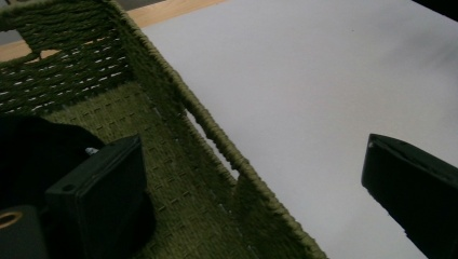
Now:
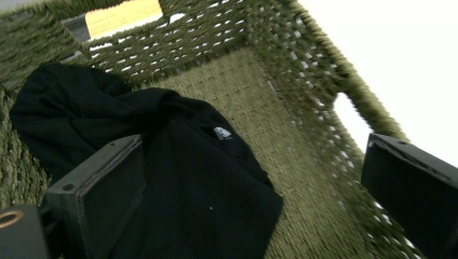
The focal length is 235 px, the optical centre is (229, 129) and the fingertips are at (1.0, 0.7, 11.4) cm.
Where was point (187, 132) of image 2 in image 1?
[51, 154]
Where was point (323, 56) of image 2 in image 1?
[158, 68]
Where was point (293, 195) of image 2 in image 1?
[174, 205]
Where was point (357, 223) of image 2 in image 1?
[234, 220]
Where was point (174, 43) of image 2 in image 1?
[52, 78]
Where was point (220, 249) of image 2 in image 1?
out of view
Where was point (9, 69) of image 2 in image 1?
out of view
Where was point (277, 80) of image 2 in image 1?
[158, 104]
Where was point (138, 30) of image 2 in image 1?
[4, 65]
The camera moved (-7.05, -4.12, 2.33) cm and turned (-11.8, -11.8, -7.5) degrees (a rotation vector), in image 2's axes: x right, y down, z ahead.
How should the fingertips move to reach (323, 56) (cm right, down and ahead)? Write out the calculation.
Match in image 1: (158, 68)
Lens distortion: small
Without the rotation = (158, 68) rotated by (11.8, 11.8, 7.5) degrees = (217, 10)
Parallax in x = 217 - 323 = -106 px
Pixels from centre = 217 - 229 = -12 px
Depth = (focal length * move right - pixels from centre * move ahead) / parallax = (235 * (-7.05) - (-12) * 2.33) / (-106) = (-1656.75 - (-27.96)) / (-106) = -1628.79 / (-106) = 15.4 cm
Right of the camera = (x - centre x) * depth / focal length = (323 - 229) * 15.4 / 235 = 6.2 cm
Down from the camera = (y - centre y) * depth / focal length = (56 - 129) * 15.4 / 235 = -4.8 cm
From the fingertips = (right, down, depth) - fingertips = (6.2, -4.8, 15.4) - (1.0, 0.7, 11.4) = (5.2, -5.5, 4.0) cm
Between the fingers? no
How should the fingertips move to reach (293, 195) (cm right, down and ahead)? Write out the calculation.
Match in image 1: (174, 205)
Lens distortion: small
Without the rotation = (174, 205) rotated by (11.8, 11.8, 7.5) degrees = (219, 149)
Parallax in x = 219 - 293 = -74 px
Pixels from centre = 219 - 229 = -10 px
Depth = (focal length * move right - pixels from centre * move ahead) / parallax = (235 * (-7.05) - (-10) * 2.33) / (-74) = (-1656.75 - (-23.3)) / (-74) = -1633.45 / (-74) = 22.1 cm
Right of the camera = (x - centre x) * depth / focal length = (293 - 229) * 22.1 / 235 = 6.0 cm
Down from the camera = (y - centre y) * depth / focal length = (195 - 129) * 22.1 / 235 = 6.2 cm
From the fingertips = (right, down, depth) - fingertips = (6.0, 6.2, 22.1) - (1.0, 0.7, 11.4) = (5.0, 5.5, 10.7) cm
Between the fingers? no
